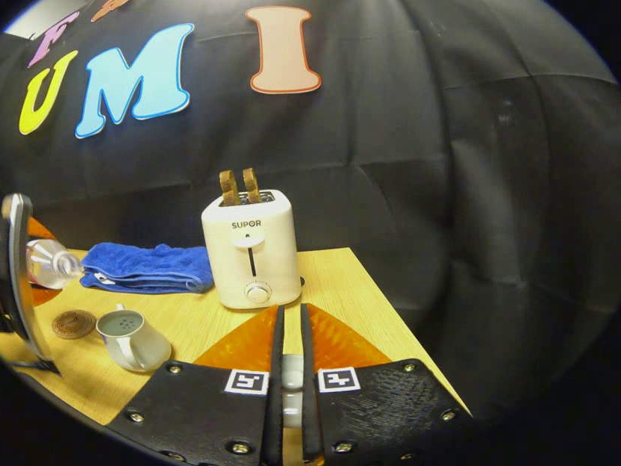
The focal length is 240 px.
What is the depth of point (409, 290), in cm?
48.4
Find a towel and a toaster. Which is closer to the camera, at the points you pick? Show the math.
Towel: pixel (127, 269), depth ≈ 37.6 cm
Toaster: pixel (249, 228), depth ≈ 28.7 cm
Comparison: 28.7 < 37.6
Answer: toaster
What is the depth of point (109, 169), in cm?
46.2
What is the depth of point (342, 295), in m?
0.330
